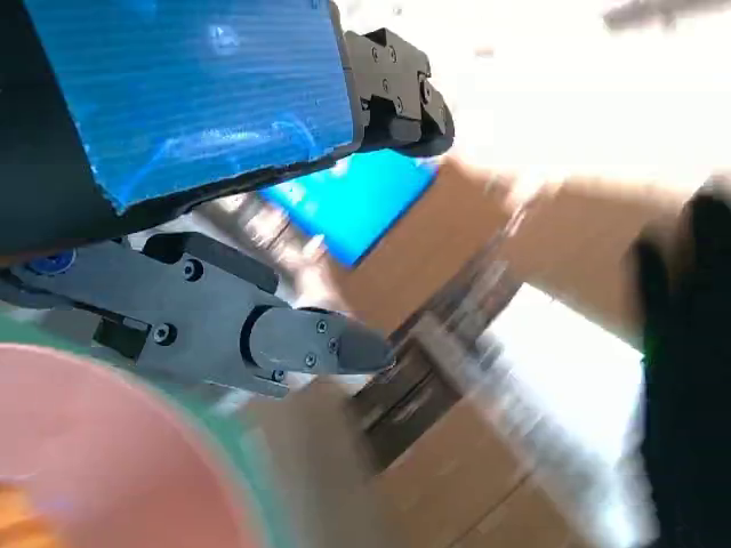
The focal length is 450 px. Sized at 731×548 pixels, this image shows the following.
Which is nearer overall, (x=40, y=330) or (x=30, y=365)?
(x=30, y=365)

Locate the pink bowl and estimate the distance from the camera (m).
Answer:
(104, 457), 0.258 m

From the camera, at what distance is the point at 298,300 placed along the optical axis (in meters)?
0.991

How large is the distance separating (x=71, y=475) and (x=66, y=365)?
0.214ft

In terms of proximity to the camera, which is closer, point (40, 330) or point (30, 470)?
point (30, 470)

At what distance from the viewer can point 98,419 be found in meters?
0.256

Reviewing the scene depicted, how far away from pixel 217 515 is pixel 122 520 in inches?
2.18

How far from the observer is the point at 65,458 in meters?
0.250

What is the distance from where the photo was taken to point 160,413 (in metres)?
0.271

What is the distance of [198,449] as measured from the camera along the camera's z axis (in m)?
0.269

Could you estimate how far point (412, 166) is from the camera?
108.9 centimetres

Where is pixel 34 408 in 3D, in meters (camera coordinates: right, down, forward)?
(-0.174, 0.069, 0.234)

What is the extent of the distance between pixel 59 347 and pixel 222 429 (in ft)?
0.615

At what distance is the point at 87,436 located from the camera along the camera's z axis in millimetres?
254

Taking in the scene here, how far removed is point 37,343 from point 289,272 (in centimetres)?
73.0

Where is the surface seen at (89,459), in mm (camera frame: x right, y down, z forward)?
(-158, 105, 255)

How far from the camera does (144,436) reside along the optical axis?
10.49 inches

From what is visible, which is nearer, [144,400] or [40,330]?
[144,400]
